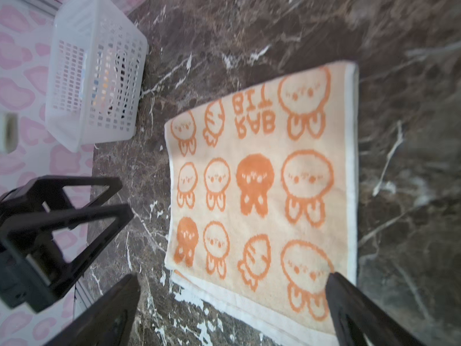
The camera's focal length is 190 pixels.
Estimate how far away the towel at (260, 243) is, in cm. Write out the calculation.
True span ~ 25.0 cm
Opposite edges: (260, 330), (261, 84)
Span in the image = sqrt((261 - 260)**2 + (330 - 84)**2) = 246 px
Depth = focal length * true span / span in the image = 190 * 25.0 / 246 = 19.3 cm
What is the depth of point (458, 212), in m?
0.13
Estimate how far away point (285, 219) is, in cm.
19.3
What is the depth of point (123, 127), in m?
0.38
